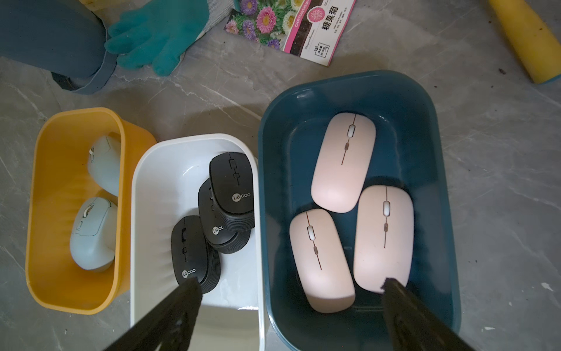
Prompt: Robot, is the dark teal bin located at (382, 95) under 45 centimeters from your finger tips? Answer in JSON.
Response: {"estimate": true}

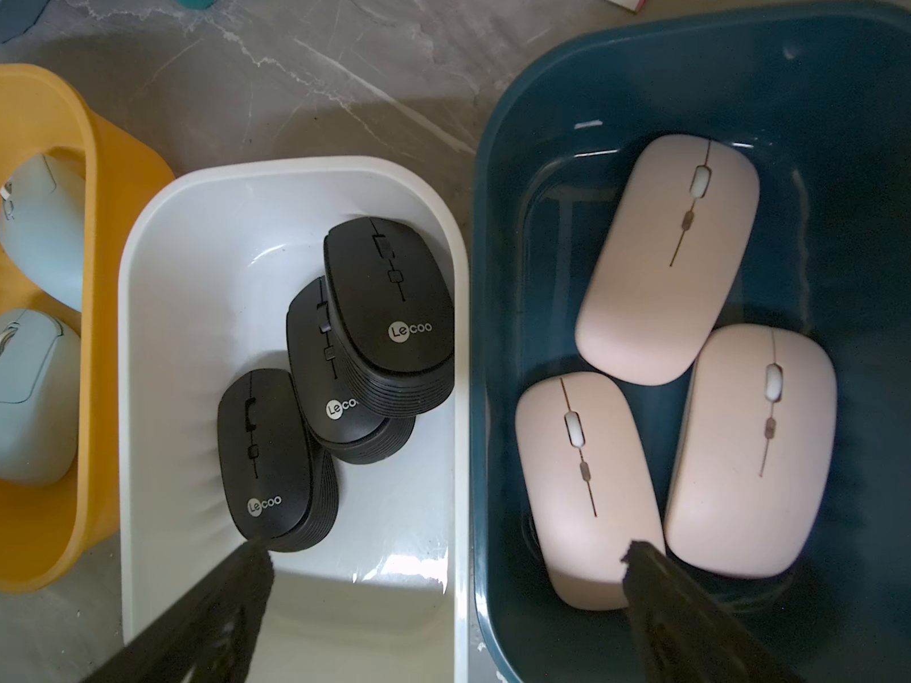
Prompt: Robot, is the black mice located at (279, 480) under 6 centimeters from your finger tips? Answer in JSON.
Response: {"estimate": false}

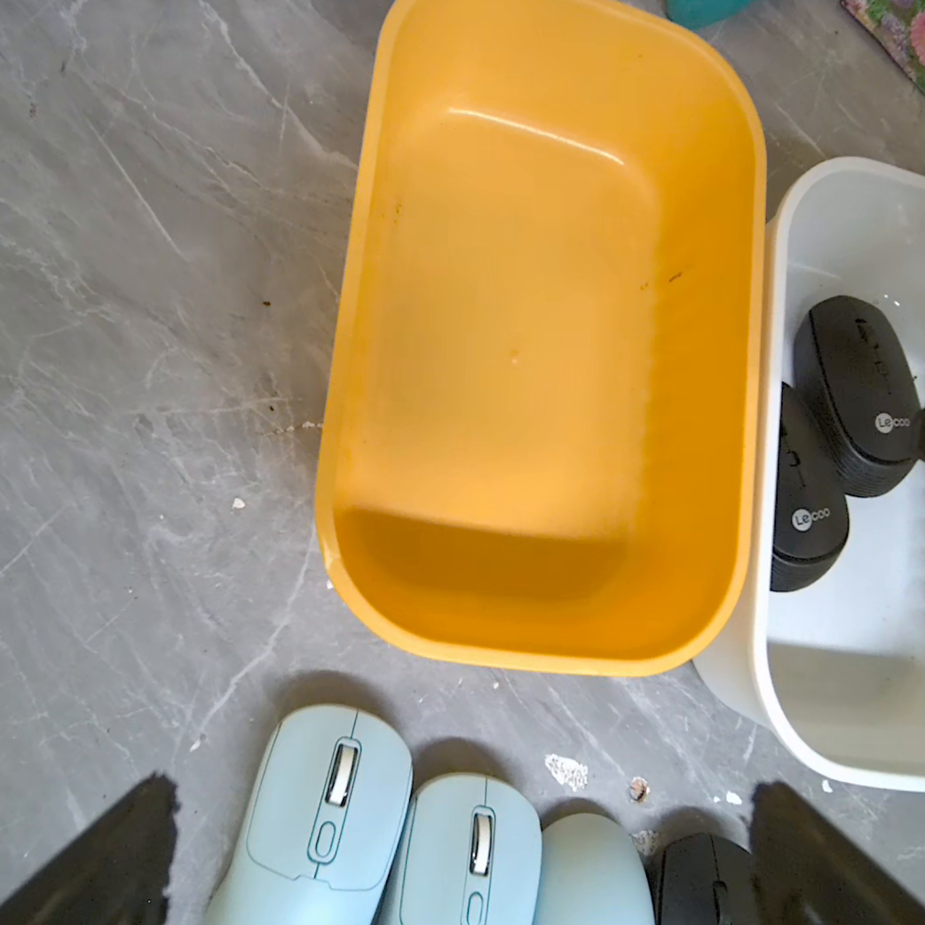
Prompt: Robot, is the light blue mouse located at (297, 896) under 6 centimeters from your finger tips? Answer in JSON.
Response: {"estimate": false}

